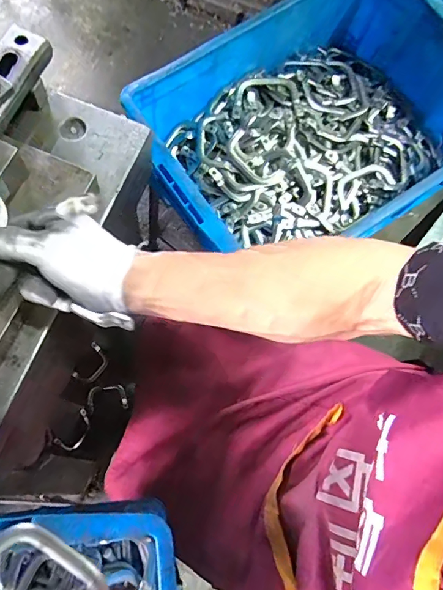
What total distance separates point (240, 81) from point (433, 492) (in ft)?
2.141

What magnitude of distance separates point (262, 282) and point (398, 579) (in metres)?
0.207

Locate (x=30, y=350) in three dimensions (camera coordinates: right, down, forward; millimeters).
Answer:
(-187, 55, 388)

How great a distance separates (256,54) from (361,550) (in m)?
0.680

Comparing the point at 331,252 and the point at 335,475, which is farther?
the point at 335,475

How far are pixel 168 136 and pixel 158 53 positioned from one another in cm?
103.6

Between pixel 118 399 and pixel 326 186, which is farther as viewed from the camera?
pixel 118 399

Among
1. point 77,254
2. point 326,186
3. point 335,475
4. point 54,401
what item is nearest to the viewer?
point 77,254

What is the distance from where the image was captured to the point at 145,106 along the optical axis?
61.4cm

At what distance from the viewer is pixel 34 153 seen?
41.9 cm

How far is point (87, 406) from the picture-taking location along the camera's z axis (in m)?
1.101

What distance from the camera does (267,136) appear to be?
690 millimetres

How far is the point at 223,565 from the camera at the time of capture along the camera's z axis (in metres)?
0.514

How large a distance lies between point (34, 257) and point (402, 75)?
72.0 centimetres

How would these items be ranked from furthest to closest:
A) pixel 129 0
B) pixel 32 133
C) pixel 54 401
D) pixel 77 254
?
1. pixel 129 0
2. pixel 54 401
3. pixel 32 133
4. pixel 77 254

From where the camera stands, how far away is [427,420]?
12.40 inches

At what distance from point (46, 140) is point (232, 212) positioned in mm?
306

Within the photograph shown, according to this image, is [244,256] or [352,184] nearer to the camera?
[244,256]

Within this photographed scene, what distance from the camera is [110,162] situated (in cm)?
46.7

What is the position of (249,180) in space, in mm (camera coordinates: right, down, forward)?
(38, -175, 672)

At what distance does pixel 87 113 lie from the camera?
481mm

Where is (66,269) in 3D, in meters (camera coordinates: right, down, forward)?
(-0.115, -0.017, 0.297)

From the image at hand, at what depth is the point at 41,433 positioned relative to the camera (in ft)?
3.354
